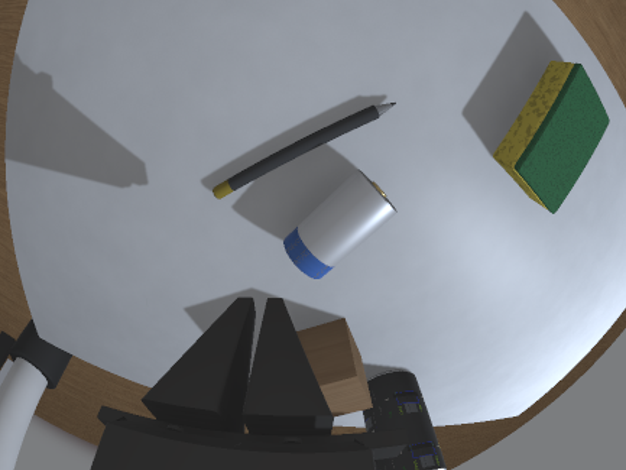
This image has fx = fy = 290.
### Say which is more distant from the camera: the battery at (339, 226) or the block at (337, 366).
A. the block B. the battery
A

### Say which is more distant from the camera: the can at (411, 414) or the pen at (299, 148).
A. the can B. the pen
A

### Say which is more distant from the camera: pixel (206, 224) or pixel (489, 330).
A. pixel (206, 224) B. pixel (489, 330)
B

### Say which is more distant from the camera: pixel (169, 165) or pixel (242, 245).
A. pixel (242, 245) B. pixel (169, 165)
A

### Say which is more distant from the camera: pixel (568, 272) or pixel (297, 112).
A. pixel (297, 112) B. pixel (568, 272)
B

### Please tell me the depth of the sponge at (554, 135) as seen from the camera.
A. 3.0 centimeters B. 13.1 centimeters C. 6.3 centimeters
B

